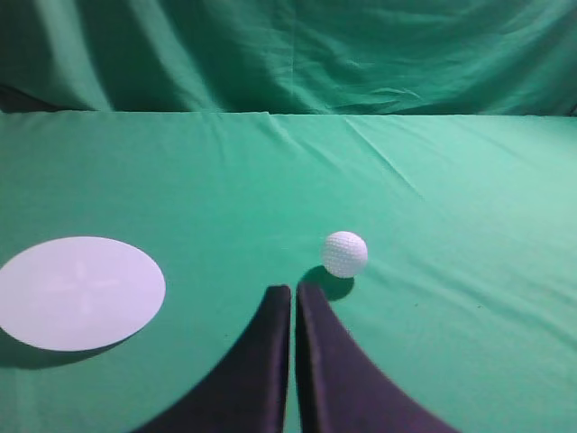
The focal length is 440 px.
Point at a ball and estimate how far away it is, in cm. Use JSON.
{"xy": [345, 253], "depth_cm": 36.8}
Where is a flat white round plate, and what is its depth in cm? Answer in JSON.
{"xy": [79, 291], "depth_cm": 33.3}
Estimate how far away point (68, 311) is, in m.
0.316
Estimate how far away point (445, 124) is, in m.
0.781
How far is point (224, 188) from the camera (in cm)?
50.7
